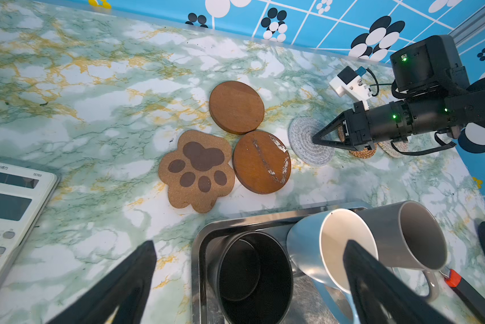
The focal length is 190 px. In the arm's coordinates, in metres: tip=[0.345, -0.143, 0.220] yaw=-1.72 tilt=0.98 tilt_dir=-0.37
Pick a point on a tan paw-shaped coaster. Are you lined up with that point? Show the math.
Tan paw-shaped coaster: at (197, 174)
Spot straight below the gripper: (201, 249)
Gap right in the image ≈ -0.015 m
Gap up in the image ≈ 0.098 m
Image right, in the arm's axes = (cos(yaw), sin(yaw)) = (cos(-1.72), sin(-1.72)) = (-0.149, -0.989)
Image up, in the arm's axes = (-sin(yaw), cos(yaw)) = (0.989, -0.149)
Move = gap right × image right + gap up × image up = -0.015 × (-0.149, -0.989) + 0.098 × (0.989, -0.149) = (0.099, 0.000) m
New position = tip + move = (0.345, -0.143) + (0.099, 0.000) = (0.444, -0.143) m
Distance to move = √(0.099² + 0.000²) = 0.099 m
Lined up (within 0.02 m)? 0.099 ≥ 0.02, so no
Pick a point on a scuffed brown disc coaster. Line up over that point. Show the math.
Scuffed brown disc coaster: at (262, 165)
Spot straight below the gripper: (201, 249)
Gap right in the image ≈ 0.093 m
Gap up in the image ≈ 0.121 m
Image right, in the arm's axes = (cos(yaw), sin(yaw)) = (cos(-1.72), sin(-1.72)) = (-0.149, -0.989)
Image up, in the arm's axes = (-sin(yaw), cos(yaw)) = (0.989, -0.149)
Move = gap right × image right + gap up × image up = 0.093 × (-0.149, -0.989) + 0.121 × (0.989, -0.149) = (0.106, -0.110) m
New position = tip + move = (0.345, -0.143) + (0.106, -0.110) = (0.451, -0.253) m
Distance to move = √(0.106² + (-0.110)²) = 0.153 m
Lined up before the move (within 0.02 m)? 0.153 ≥ 0.02, so no
